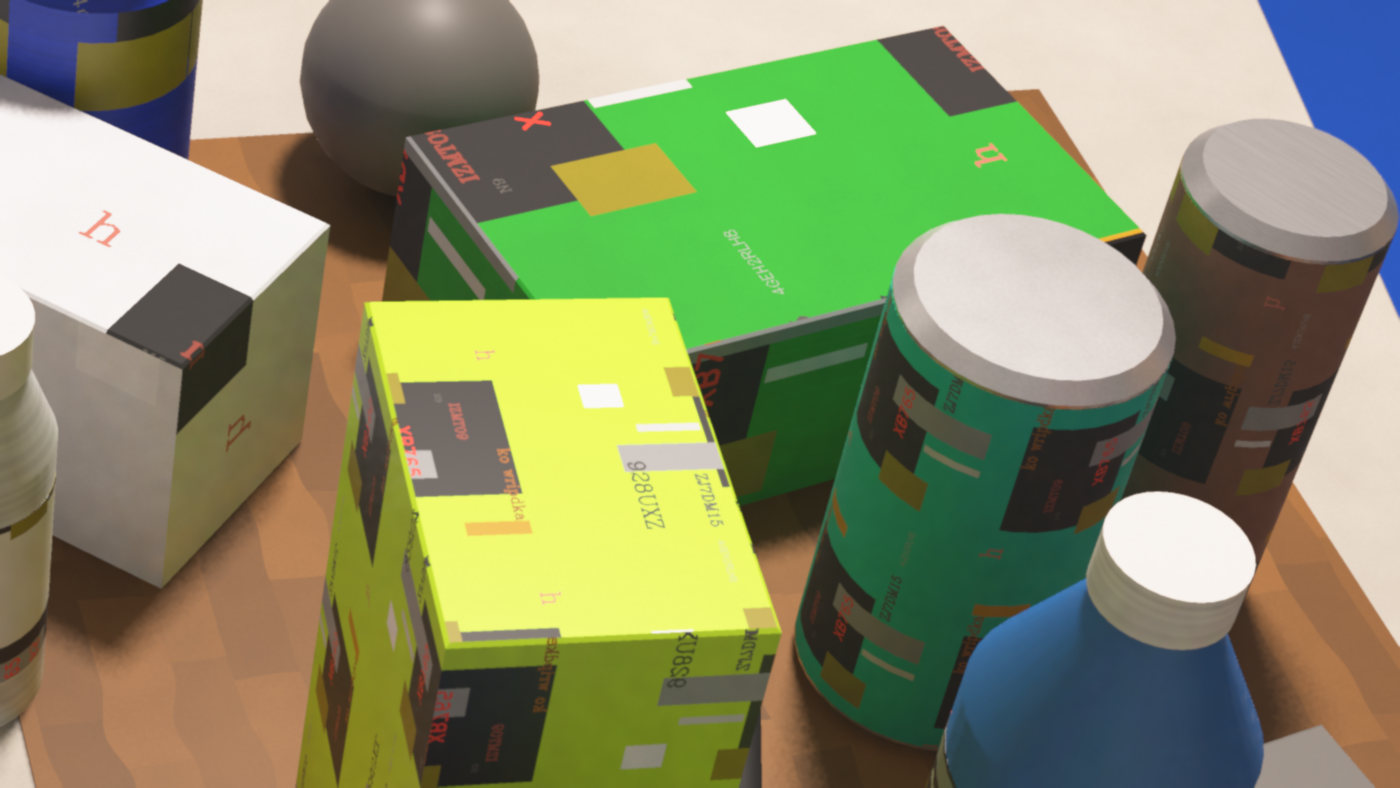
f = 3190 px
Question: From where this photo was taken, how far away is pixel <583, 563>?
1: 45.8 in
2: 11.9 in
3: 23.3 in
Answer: 3

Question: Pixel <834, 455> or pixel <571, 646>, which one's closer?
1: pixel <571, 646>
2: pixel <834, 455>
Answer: 1

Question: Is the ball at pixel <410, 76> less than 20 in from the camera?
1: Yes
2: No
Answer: 2

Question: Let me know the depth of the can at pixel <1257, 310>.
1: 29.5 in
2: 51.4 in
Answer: 1

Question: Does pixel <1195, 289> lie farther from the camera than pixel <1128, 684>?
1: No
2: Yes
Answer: 2

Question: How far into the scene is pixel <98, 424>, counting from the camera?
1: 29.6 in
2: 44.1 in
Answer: 1

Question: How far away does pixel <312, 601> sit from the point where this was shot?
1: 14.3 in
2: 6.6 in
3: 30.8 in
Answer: 3

